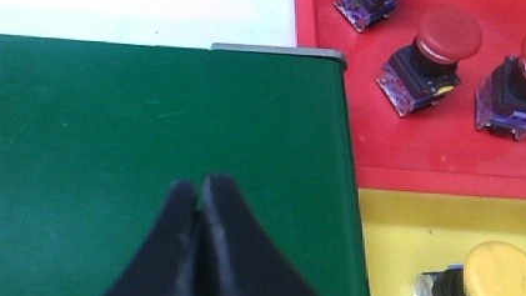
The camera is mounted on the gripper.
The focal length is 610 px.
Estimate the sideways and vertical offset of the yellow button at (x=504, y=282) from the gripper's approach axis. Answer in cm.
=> right 13.7 centimeters, down 12.4 centimeters
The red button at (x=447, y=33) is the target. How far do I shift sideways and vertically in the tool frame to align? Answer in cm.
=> right 14.2 centimeters, down 4.1 centimeters
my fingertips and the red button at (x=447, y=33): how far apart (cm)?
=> roughly 28.6 centimeters
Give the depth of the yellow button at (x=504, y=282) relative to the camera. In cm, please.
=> roughly 28.3 centimeters
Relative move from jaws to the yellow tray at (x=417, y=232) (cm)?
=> right 12.9 centimeters, down 15.7 centimeters, forward 21.5 centimeters
